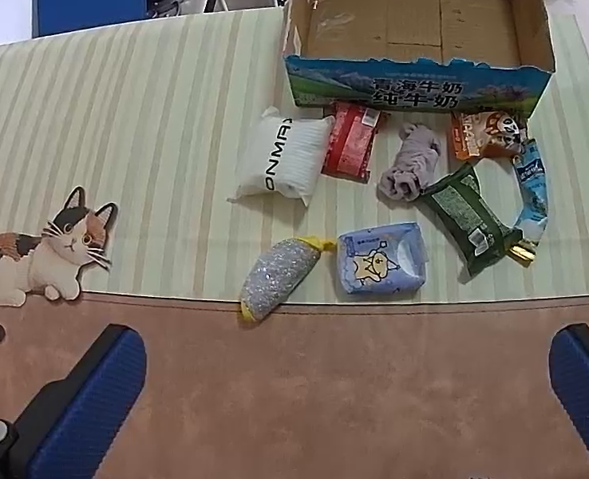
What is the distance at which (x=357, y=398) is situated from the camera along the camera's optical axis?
532mm

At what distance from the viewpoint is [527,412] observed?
0.50 meters

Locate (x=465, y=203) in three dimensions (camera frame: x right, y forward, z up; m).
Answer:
(0.198, 0.545, 0.040)

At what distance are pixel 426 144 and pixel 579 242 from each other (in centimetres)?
23.6

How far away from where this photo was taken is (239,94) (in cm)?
67.7

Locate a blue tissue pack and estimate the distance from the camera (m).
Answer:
(381,259), 0.546 m

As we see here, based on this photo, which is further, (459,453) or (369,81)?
(369,81)

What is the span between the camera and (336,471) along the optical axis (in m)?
0.51

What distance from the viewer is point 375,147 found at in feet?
2.04

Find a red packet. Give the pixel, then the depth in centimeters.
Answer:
[353, 140], 60.2 centimeters

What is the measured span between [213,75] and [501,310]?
515mm

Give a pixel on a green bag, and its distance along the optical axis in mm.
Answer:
[470,215], 537 mm

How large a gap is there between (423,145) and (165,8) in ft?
2.89

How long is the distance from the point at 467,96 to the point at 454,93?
18 millimetres

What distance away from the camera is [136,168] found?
2.169 ft

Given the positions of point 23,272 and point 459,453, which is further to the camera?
point 23,272

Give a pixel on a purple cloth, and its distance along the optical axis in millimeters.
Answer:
[412, 164], 575 millimeters

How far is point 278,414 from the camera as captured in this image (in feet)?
1.76

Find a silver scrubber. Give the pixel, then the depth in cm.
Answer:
[274, 276], 55.6 cm

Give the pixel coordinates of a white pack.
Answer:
(280, 160)

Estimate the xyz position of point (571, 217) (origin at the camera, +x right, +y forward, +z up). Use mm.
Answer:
(353, 560, 21)

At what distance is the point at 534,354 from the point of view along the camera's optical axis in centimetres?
51.7
